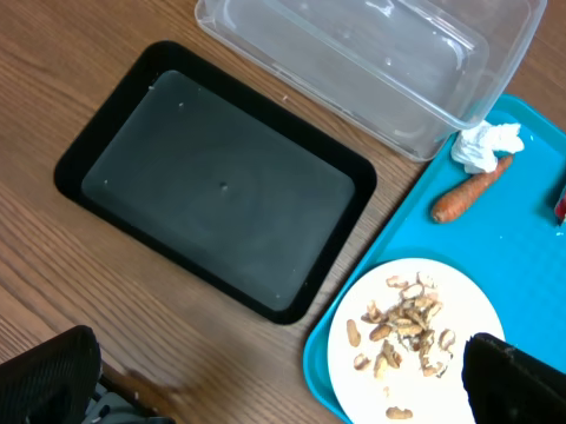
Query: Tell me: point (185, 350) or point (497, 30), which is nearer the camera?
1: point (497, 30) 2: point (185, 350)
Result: 2
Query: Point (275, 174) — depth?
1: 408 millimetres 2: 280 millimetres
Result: 1
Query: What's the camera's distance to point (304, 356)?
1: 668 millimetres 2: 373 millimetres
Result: 2
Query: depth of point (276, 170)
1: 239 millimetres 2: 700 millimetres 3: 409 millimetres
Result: 3
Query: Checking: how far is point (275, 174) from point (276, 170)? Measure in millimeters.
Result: 5 millimetres
